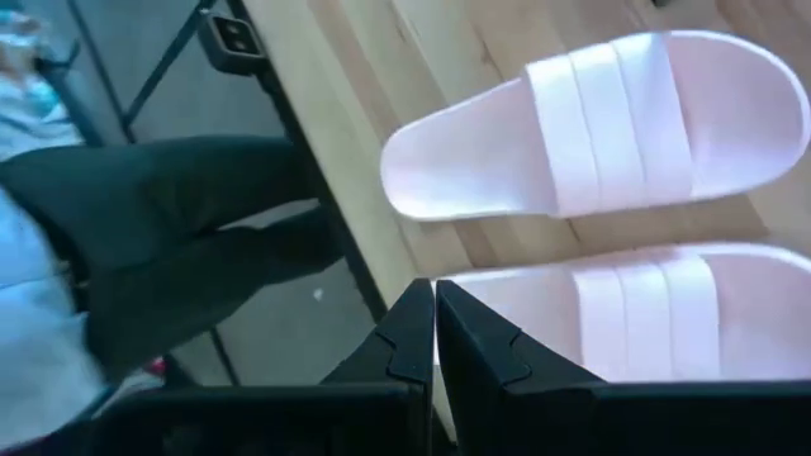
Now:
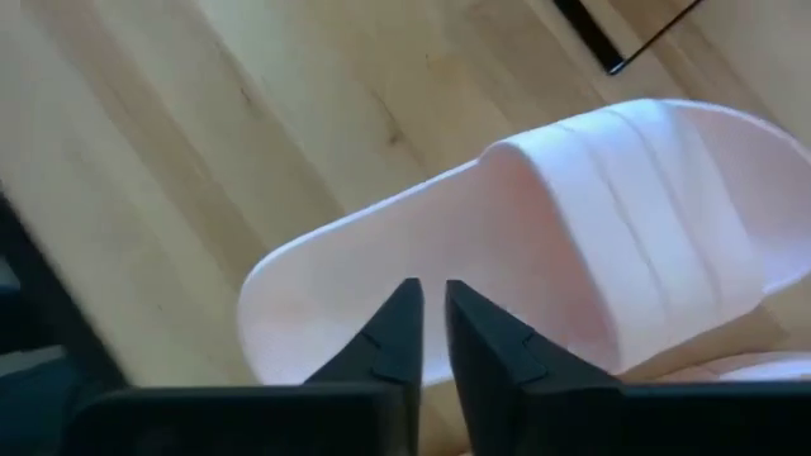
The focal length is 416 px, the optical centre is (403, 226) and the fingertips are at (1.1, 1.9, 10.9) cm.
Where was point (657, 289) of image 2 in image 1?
[597, 174]
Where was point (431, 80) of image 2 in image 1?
[514, 16]
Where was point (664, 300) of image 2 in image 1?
[600, 182]
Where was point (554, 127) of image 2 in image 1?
[565, 56]
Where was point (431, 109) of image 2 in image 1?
[511, 37]
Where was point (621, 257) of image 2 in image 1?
[576, 149]
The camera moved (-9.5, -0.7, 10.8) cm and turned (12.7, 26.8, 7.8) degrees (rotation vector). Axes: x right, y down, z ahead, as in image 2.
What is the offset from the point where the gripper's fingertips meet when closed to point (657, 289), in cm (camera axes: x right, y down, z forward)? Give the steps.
In image 1: (597, 174)
Lens distortion: small
With the camera's turn undone = (597, 174) rotated by (-12.7, -26.8, -7.8) degrees = (387, 258)
Disparity in x = 387 - 657 = -270 px
Pixels from centre = 387 - 403 = -16 px
Depth = (focal length × move right - pixels from centre × move ahead) / disparity = (416 × (-9.5) - (-16) × 10.8) / (-270) = (-3952 - (-172.8)) / (-270) = -3779.2 / (-270) = 14.0 cm
Right of the camera = (x - centre x) × depth / focal length = (657 - 403) × 14.0 / 416 = 8.5 cm
Down from the camera = (y - centre y) × depth / focal length = (289 - 226) × 14.0 / 416 = 2.1 cm
From the fingertips = (right, down, depth) - fingertips = (8.5, 2.1, 14.0) - (1.1, 1.9, 10.9) = (7.4, 0.2, 3.1) cm
Is that point where the fingertips would close? no
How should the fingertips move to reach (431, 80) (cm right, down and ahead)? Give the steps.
In image 1: (514, 16)
Lens distortion: small
With the camera's turn undone = (514, 16) rotated by (-12.7, -26.8, -7.8) degrees = (293, 123)
Disparity in x = 293 - 431 = -138 px
Pixels from centre = 293 - 403 = -110 px
Depth = (focal length × move right - pixels from centre × move ahead) / disparity = (416 × (-9.5) - (-110) × 10.8) / (-138) = (-3952 - (-1188)) / (-138) = -2764 / (-138) = 20.0 cm
Right of the camera = (x - centre x) × depth / focal length = (431 - 403) × 20.0 / 416 = 1.3 cm
Down from the camera = (y - centre y) × depth / focal length = (80 - 226) × 20.0 / 416 = -7.0 cm
From the fingertips = (right, down, depth) - fingertips = (1.3, -7.0, 20.0) - (1.1, 1.9, 10.9) = (0.2, -8.9, 9.1) cm
Is that point where the fingertips would close? no
